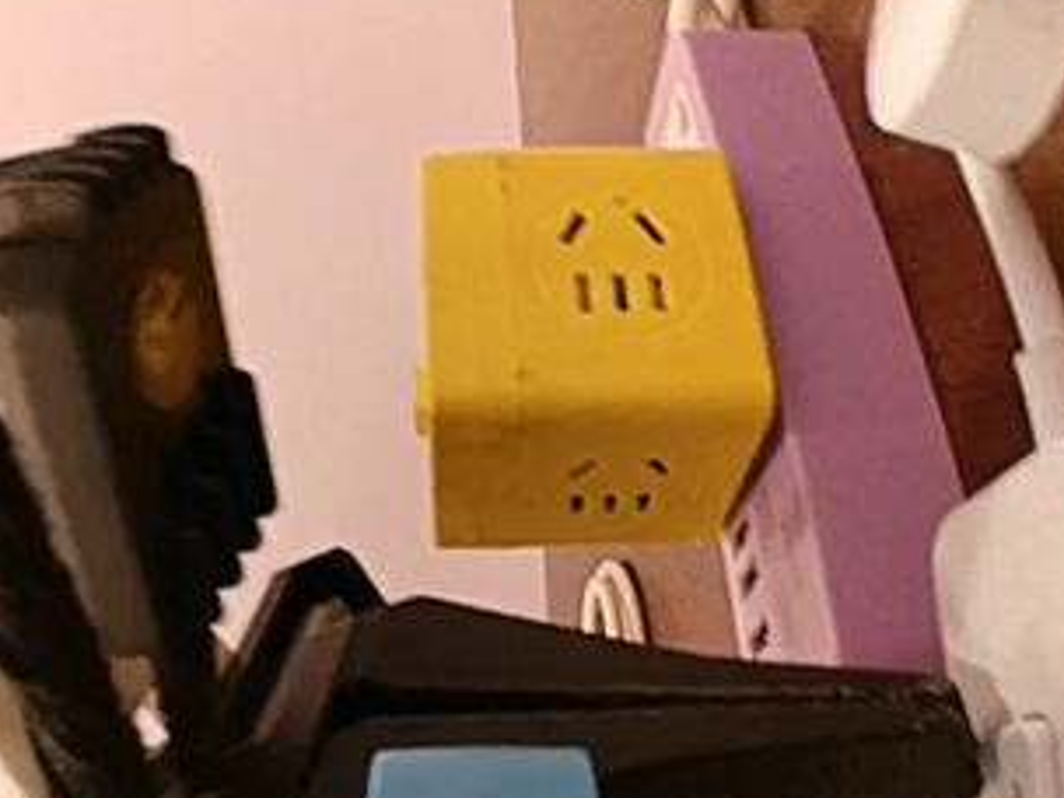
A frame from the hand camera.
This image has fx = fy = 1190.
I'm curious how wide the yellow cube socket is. Approx. 57 millimetres
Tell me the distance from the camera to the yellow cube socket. Approx. 191 millimetres
